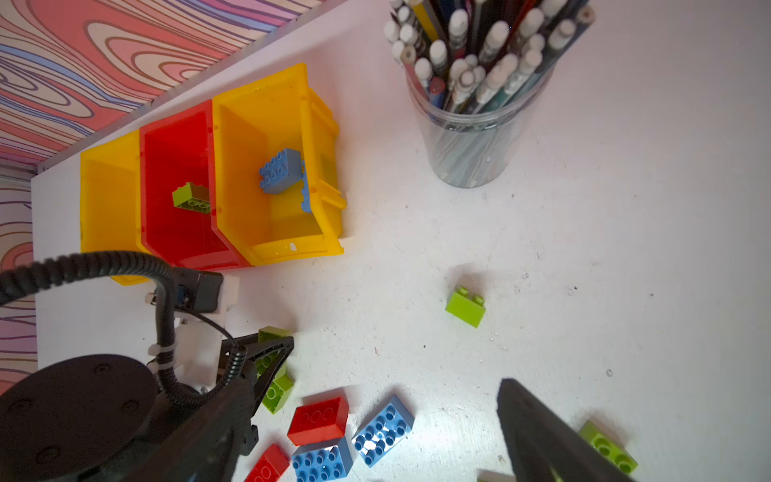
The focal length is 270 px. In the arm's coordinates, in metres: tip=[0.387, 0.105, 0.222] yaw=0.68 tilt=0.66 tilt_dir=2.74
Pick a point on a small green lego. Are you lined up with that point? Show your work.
Small green lego: pixel (464, 307)
Spot straight below the gripper: (432, 310)
Gap right in the image ≈ 0.033 m
Gap up in the image ≈ 0.008 m
Image right, in the arm's axes = (cos(yaw), sin(yaw)) = (cos(0.68), sin(0.68)) = (0.778, 0.629)
Image up, in the arm's axes = (-sin(yaw), cos(yaw)) = (-0.629, 0.778)
Move = gap right × image right + gap up × image up = 0.033 × (0.778, 0.629) + 0.008 × (-0.629, 0.778) = (0.021, 0.027) m
Target = tip + move = (0.387, 0.105) + (0.021, 0.027) = (0.408, 0.132) m
Length of the move = √(0.021² + 0.027²) = 0.034 m
Lined up (within 0.02 m)? 0.034 ≥ 0.02, so no
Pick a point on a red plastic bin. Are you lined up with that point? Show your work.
Red plastic bin: pixel (180, 238)
Spot straight below the gripper: (432, 310)
Gap right in the image ≈ -0.326 m
Gap up in the image ≈ 0.080 m
Image right, in the arm's axes = (cos(yaw), sin(yaw)) = (cos(0.68), sin(0.68)) = (0.778, 0.629)
Image up, in the arm's axes = (-sin(yaw), cos(yaw)) = (-0.629, 0.778)
Move = gap right × image right + gap up × image up = -0.326 × (0.778, 0.629) + 0.080 × (-0.629, 0.778) = (-0.304, -0.143) m
Target = tip + move = (0.387, 0.105) + (-0.304, -0.143) = (0.083, -0.038) m
Length of the move = √((-0.304)² + (-0.143)²) = 0.336 m
Lined up (within 0.02 m)? 0.336 ≥ 0.02, so no
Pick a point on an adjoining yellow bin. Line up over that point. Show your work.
Adjoining yellow bin: pixel (271, 116)
Spot straight below the gripper: (432, 310)
Gap right in the image ≈ -0.181 m
Gap up in the image ≈ 0.214 m
Image right, in the arm's axes = (cos(yaw), sin(yaw)) = (cos(0.68), sin(0.68)) = (0.778, 0.629)
Image up, in the arm's axes = (-sin(yaw), cos(yaw)) = (-0.629, 0.778)
Move = gap right × image right + gap up × image up = -0.181 × (0.778, 0.629) + 0.214 × (-0.629, 0.778) = (-0.275, 0.053) m
Target = tip + move = (0.387, 0.105) + (-0.275, 0.053) = (0.112, 0.158) m
Length of the move = √((-0.275)² + 0.053²) = 0.280 m
Already lined up (within 0.02 m)? 0.280 ≥ 0.02, so no
